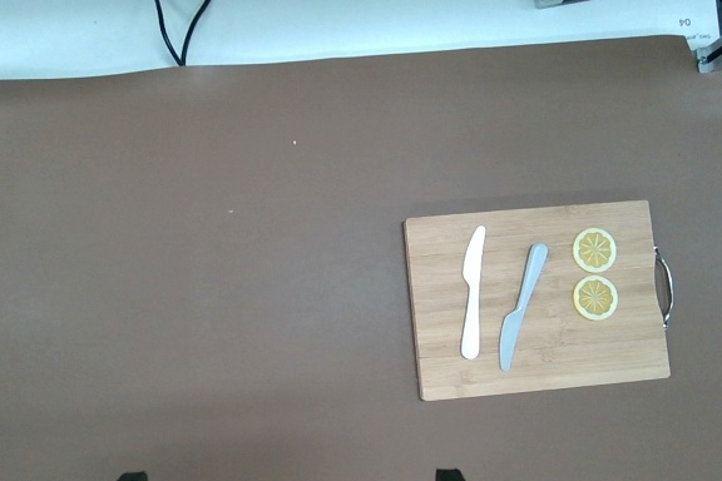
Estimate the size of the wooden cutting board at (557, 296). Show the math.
Physical span: about 32.5 cm
Endpoints: (413, 310), (654, 287)
Span in the image = sqrt((654 - 413)^2 + (310 - 287)^2) = 242 px
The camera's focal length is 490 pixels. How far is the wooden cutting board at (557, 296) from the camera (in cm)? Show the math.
Distance from the camera = focal length * physical span / span in the image = 490 * 32.5 / 242 = 65.8 cm
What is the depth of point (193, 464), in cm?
62.1
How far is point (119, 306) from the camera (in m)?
0.631
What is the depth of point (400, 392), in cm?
63.2
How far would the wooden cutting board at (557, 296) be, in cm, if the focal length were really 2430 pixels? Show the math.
Distance from the camera = focal length * physical span / span in the image = 2430 * 32.5 / 242 = 326.3 cm
